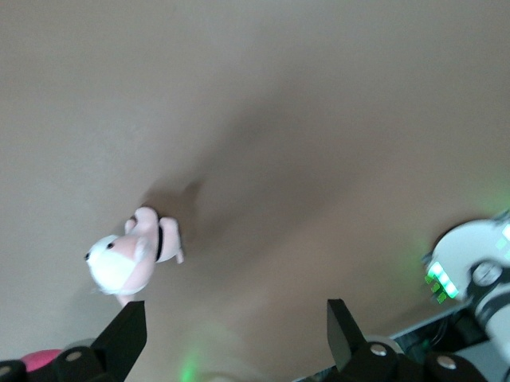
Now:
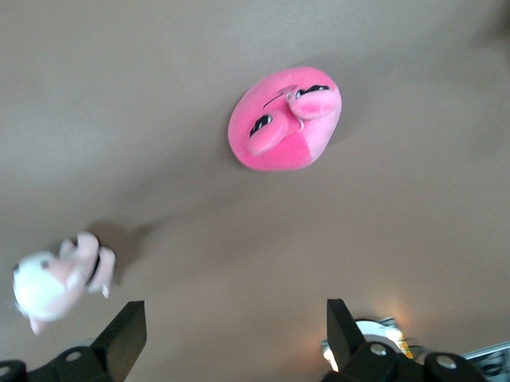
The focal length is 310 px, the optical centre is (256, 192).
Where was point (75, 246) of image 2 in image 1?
[136, 221]
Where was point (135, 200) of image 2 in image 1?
[174, 159]
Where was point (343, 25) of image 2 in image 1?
out of view
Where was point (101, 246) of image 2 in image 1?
[160, 217]
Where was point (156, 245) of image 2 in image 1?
[212, 200]
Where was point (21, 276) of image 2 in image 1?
[93, 261]
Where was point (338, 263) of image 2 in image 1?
[421, 163]
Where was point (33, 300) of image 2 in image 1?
[113, 280]
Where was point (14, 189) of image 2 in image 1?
[65, 183]
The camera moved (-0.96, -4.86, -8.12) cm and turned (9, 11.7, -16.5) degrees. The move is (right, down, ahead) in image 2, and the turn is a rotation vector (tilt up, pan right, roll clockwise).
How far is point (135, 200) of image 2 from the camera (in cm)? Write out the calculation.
Same point in image 1: (174, 159)
Lens distortion: small
Corrected for the turn = (174, 159) rotated by (-9, -11.7, 16.5) degrees = (110, 174)
Disparity in y = 174 − 200 = -26 px
Pixels from centre = 174 − 192 = -18 px
Depth = (focal length × move down − pixels from centre × move ahead) / disparity = (310 × (-4.86) − (-18) × (-8.12)) / (-26) = (-1506.6 − 146.16) / (-26) = -1652.76 / (-26) = 63.6 cm
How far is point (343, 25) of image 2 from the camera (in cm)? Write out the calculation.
Same point in image 1: out of view, so can't triangulate
Depth ≈ 49.7 cm
